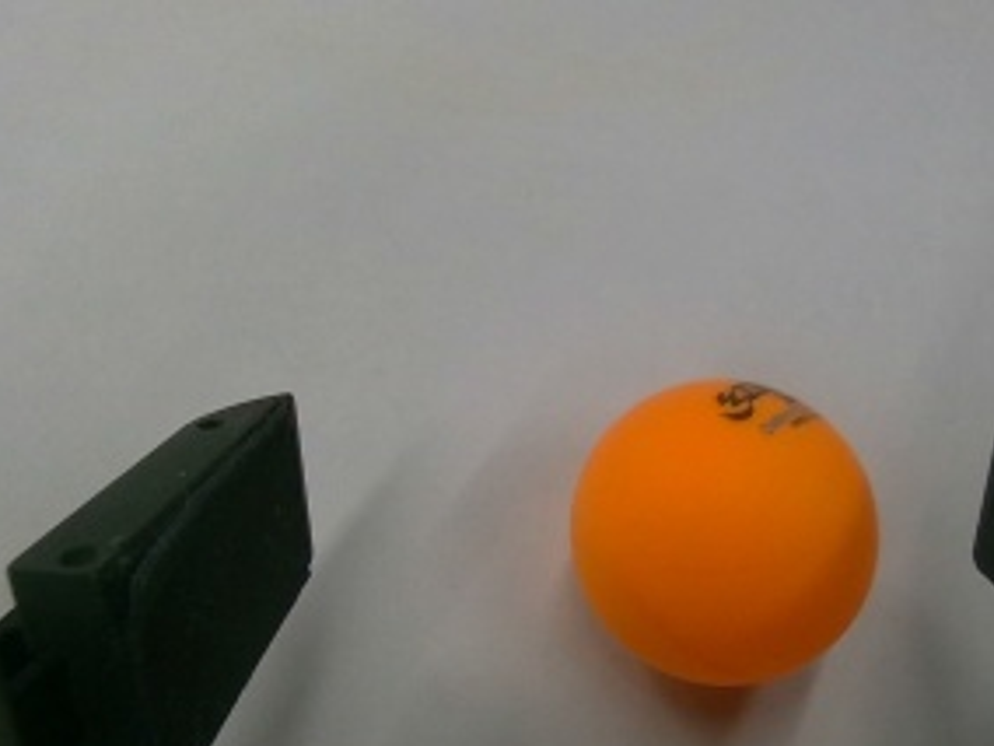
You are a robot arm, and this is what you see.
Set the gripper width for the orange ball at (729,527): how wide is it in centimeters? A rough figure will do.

4 centimetres

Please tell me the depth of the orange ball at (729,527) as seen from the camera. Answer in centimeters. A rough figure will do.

9 centimetres

